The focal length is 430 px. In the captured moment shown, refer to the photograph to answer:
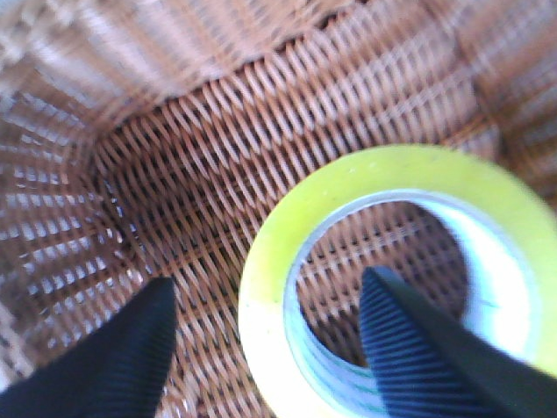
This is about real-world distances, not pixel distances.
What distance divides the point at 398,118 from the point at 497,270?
77 millimetres

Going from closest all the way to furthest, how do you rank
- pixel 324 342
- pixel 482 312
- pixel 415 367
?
pixel 415 367, pixel 482 312, pixel 324 342

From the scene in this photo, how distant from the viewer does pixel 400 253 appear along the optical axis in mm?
202

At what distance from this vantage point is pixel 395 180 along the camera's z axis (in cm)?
15.6

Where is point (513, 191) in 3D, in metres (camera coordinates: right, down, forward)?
(0.084, -0.006, 0.154)

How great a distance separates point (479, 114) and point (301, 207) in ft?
0.29

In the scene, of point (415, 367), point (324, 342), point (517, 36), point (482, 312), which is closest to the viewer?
point (415, 367)

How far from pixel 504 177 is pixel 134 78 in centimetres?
15.4

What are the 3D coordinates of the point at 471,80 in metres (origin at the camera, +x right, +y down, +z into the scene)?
(0.081, -0.054, 0.180)

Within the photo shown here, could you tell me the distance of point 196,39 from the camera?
0.18 metres

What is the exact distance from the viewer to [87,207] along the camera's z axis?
20.9 centimetres

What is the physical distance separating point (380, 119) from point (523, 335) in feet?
0.34

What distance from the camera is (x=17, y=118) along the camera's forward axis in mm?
179

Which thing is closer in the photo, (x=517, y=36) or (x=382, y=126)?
(x=517, y=36)

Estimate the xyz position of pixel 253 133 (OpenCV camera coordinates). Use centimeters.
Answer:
(-1.2, -3.6, 20.6)

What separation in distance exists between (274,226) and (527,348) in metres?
0.10

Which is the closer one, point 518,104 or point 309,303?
point 518,104

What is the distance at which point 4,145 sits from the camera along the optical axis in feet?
0.59

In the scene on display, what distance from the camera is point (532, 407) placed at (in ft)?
0.20

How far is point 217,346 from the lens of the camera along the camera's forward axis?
213 mm

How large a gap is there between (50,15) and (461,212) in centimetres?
16.2

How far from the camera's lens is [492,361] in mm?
73
